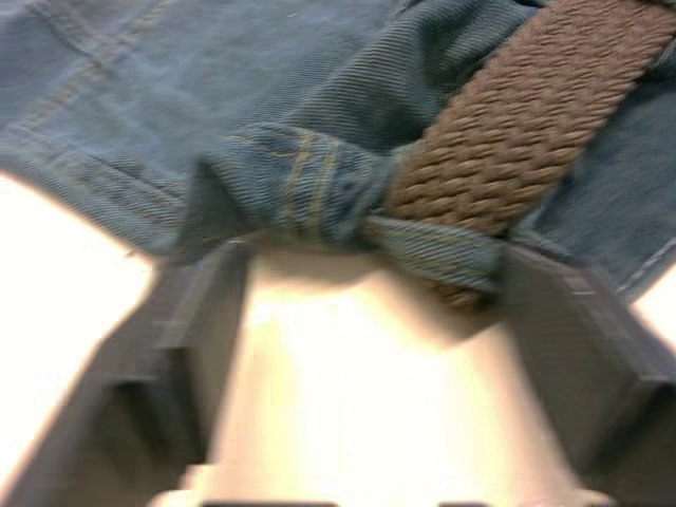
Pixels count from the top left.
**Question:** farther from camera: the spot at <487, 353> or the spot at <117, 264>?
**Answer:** The spot at <117, 264>

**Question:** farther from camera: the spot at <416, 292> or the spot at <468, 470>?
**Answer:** The spot at <416, 292>

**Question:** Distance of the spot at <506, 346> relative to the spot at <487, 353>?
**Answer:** About 0.5 centimetres

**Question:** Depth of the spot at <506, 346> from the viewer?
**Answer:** About 10.2 centimetres

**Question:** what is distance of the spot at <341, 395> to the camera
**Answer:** About 10.5 centimetres

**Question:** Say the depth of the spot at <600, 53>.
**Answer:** About 11.0 centimetres

